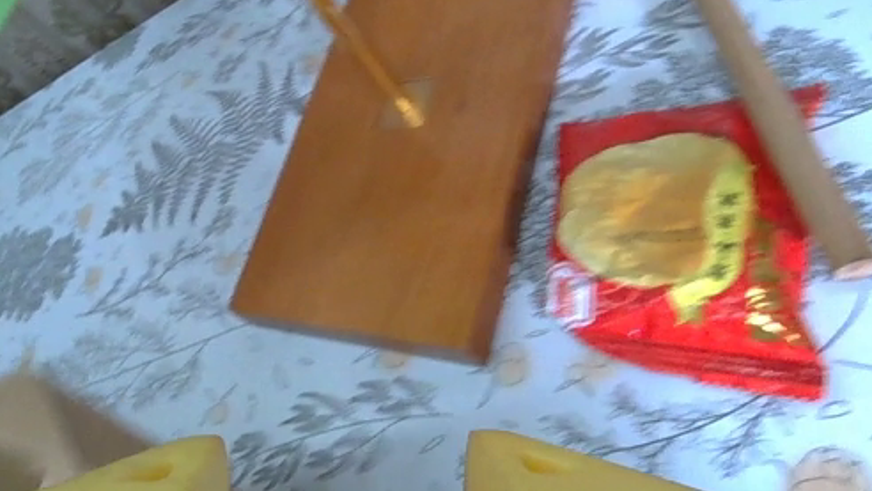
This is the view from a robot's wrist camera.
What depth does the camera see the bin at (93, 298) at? can't see any bin
